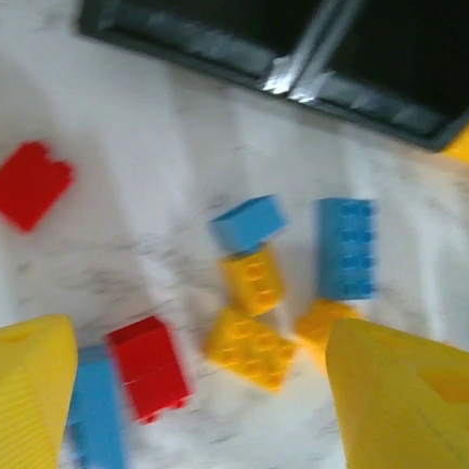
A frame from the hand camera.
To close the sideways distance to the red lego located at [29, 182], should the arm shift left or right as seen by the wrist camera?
left
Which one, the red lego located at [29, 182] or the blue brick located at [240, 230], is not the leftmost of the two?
the blue brick
